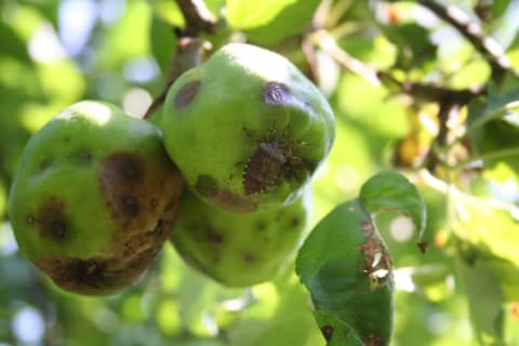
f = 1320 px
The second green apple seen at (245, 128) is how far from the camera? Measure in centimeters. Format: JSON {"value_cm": 27.1}
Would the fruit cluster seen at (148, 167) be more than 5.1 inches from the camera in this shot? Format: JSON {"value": true}
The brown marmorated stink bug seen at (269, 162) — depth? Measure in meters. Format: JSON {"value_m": 0.275}
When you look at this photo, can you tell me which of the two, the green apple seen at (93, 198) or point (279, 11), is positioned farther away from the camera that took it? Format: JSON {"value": "point (279, 11)"}
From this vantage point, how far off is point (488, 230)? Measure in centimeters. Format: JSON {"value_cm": 34.4}
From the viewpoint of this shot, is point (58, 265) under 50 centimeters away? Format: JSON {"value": true}
